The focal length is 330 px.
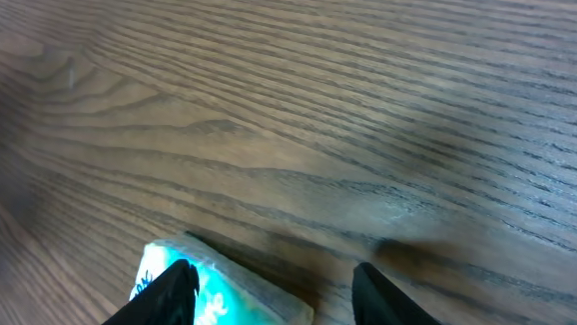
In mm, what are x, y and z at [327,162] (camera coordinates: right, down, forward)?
(16, 0, 133)

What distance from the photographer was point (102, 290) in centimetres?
18.2

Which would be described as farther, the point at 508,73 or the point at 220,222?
the point at 220,222

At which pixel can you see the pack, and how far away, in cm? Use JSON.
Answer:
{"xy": [219, 306], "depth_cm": 11.6}

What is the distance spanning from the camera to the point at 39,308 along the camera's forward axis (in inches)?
8.04

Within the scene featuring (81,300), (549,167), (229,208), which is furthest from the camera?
(81,300)

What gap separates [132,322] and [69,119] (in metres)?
0.198

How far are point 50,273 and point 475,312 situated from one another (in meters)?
0.235

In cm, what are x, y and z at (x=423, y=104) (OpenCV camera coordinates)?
(5.0, -2.1, 12.0)

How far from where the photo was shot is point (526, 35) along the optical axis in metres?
0.109

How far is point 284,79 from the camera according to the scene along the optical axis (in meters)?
0.145

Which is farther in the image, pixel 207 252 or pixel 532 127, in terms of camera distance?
pixel 207 252

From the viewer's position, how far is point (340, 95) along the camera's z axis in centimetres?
13.4

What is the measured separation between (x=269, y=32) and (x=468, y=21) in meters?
0.082

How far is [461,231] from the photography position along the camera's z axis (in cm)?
11.1

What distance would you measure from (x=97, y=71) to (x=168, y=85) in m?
0.065

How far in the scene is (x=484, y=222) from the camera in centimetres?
10.8

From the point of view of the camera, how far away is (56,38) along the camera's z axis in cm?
22.7
